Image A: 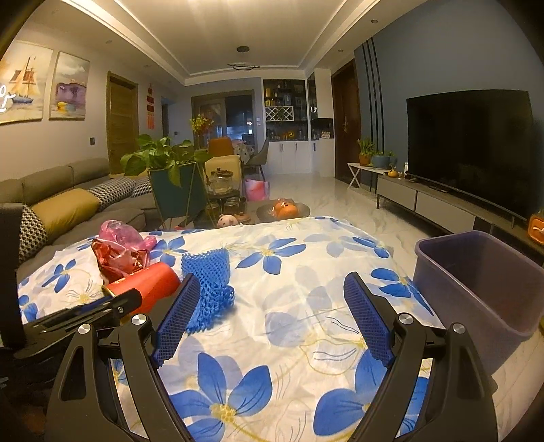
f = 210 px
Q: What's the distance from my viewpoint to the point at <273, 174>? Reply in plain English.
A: 470 cm or so.
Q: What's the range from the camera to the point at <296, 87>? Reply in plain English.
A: Roughly 411 cm from the viewpoint.
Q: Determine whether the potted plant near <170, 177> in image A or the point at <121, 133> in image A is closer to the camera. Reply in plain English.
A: Looks like the potted plant near <170, 177> in image A.
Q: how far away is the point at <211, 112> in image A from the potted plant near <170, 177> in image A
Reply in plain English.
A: Approximately 472 cm.
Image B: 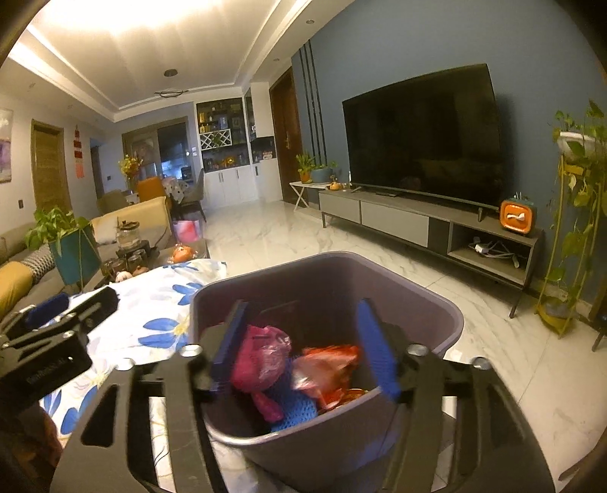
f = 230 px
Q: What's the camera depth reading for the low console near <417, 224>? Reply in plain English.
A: About 125 cm from the camera.
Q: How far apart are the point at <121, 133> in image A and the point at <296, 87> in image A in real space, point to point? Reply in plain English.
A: My estimate is 379 cm.
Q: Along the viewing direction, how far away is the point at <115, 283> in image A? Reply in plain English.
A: Somewhere near 17 cm.
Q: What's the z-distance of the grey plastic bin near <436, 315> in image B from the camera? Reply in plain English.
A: Around 19 cm.
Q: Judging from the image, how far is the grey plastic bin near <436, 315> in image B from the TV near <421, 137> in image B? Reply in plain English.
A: 148 cm or so.
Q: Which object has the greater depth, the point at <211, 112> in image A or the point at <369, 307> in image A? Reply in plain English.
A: The point at <211, 112> in image A, I'd say.
